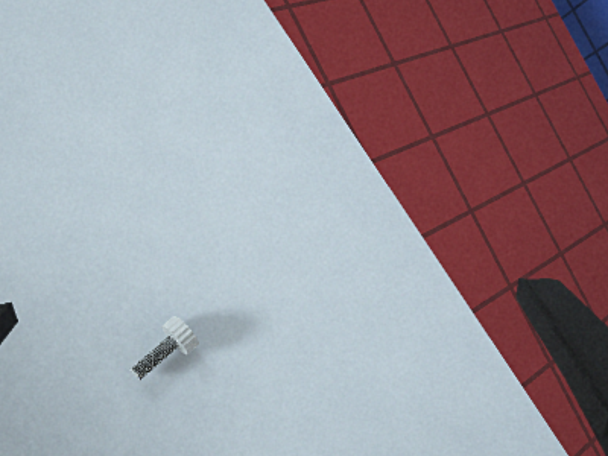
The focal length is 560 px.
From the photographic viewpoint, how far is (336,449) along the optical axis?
9.09 inches

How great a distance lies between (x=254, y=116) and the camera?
25.8 cm

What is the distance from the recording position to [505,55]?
333 mm

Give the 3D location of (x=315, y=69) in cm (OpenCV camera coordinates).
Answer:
(0.6, -7.9, 27.8)

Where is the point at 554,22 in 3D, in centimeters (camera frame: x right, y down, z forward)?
(16.5, -13.6, 35.9)

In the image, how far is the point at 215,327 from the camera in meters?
0.226

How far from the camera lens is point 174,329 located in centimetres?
20.7

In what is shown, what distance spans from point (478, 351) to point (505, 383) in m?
0.021

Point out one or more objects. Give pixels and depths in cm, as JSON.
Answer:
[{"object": "bolt", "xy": [167, 345], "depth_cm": 20.8}]

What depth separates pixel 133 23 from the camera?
9.77 inches

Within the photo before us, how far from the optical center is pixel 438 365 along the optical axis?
259mm

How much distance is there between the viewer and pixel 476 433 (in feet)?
0.842
